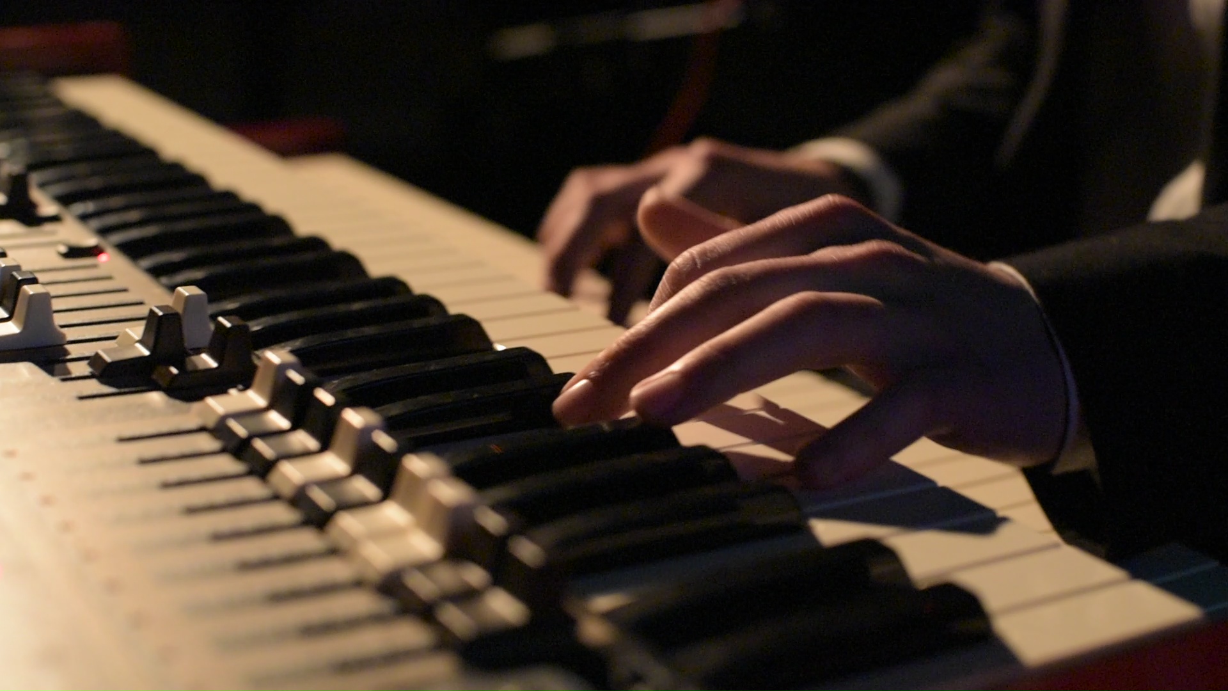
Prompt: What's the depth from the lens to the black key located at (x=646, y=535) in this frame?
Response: Around 48.0 centimeters.

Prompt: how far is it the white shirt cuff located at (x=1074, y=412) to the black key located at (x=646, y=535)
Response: Around 19.2 centimeters.

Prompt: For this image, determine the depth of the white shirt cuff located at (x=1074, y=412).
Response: Around 61.1 centimeters.

